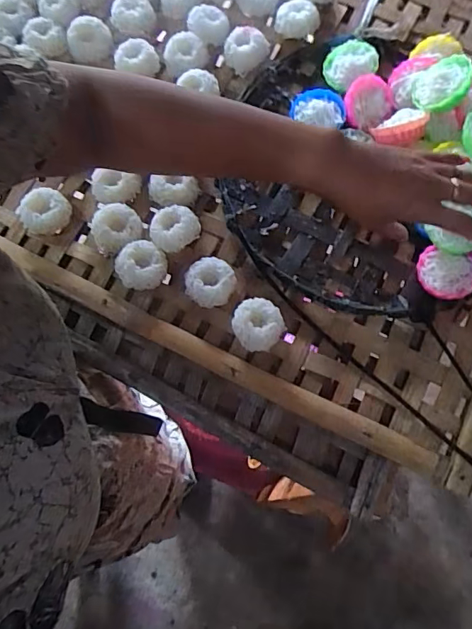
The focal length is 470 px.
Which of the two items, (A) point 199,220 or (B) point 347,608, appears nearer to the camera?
(A) point 199,220

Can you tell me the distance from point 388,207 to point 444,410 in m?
0.211

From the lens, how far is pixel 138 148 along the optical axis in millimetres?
373

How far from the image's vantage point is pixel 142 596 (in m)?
1.298

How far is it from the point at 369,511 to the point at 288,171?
0.332 m

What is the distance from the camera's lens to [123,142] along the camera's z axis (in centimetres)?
36.8

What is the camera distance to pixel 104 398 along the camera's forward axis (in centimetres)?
52.5

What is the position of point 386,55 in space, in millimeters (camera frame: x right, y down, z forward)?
(189, -326, 587)

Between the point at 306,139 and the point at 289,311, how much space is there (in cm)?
18.5

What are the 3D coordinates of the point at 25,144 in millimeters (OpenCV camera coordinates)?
(-145, -117, 321)

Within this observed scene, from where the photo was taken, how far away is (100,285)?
1.681ft

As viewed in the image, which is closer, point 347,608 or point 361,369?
point 361,369

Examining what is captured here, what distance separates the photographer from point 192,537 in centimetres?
134.5

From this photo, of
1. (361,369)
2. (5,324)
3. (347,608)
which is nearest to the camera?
(5,324)

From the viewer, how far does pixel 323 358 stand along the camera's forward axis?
483 mm

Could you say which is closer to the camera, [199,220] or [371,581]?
[199,220]

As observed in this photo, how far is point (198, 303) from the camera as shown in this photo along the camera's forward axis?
1.616 feet

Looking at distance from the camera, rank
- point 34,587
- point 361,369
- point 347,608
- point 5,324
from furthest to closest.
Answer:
point 347,608 > point 361,369 > point 5,324 > point 34,587

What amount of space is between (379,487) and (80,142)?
16.25 inches

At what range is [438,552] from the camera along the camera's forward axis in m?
1.310

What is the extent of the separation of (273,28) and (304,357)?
41.2 centimetres

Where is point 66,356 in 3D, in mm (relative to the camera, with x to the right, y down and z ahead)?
(-134, 34, 371)

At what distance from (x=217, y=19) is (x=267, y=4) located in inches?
2.82
